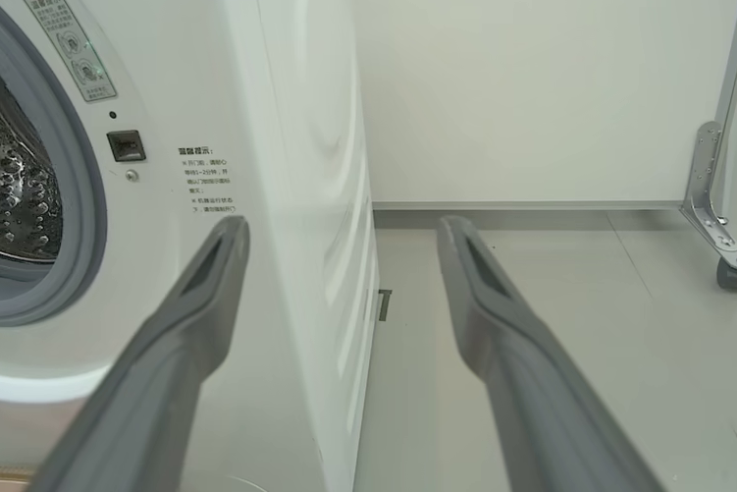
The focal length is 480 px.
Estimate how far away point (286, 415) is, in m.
0.409
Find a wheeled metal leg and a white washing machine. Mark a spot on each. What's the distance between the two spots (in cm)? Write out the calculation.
Wheeled metal leg: at (736, 267), depth: about 74.6 cm
White washing machine: at (25, 41), depth: about 30.2 cm
Gap across the image: about 87.3 cm
Depth gap = 74.6 - 30.2 = 44.4 cm
Distance = sqrt(gap across the image^2 + depth gap^2) = sqrt(87.3^2 + 44.4^2) = 97.9 cm
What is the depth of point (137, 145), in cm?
32.0
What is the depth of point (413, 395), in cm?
69.0
